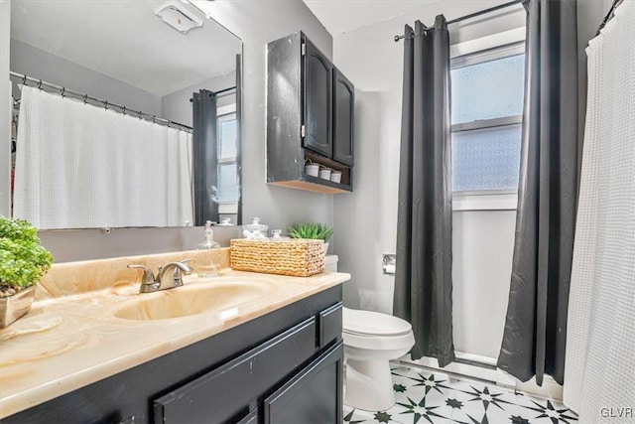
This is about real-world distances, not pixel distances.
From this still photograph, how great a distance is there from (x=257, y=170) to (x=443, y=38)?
4.64 feet

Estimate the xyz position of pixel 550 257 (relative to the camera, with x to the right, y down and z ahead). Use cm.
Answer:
(125, 25, 164)

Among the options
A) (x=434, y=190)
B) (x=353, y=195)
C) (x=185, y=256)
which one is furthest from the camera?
(x=353, y=195)

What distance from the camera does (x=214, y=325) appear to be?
63 centimetres

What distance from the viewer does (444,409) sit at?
63.4 inches

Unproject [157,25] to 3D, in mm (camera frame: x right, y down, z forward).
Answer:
(-609, -709, 1160)

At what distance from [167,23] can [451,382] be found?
239cm

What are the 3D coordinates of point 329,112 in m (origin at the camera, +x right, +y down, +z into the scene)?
(0.07, -0.60, 1.83)

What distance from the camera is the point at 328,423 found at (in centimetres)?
112

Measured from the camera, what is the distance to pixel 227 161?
4.75ft

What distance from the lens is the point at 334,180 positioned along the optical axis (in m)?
1.98

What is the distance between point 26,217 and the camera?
816mm

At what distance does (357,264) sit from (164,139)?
159 centimetres

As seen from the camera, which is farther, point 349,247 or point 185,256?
point 349,247

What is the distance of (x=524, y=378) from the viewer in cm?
162

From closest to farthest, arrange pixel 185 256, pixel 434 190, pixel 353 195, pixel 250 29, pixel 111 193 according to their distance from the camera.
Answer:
1. pixel 111 193
2. pixel 185 256
3. pixel 250 29
4. pixel 434 190
5. pixel 353 195

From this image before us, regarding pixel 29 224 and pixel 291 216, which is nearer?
pixel 29 224

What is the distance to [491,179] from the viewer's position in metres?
1.91

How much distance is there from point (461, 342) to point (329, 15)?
240cm

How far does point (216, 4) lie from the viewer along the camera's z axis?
1403 millimetres

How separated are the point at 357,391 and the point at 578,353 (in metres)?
1.07

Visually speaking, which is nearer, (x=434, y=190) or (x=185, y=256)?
(x=185, y=256)

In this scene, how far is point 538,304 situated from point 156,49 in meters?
2.13
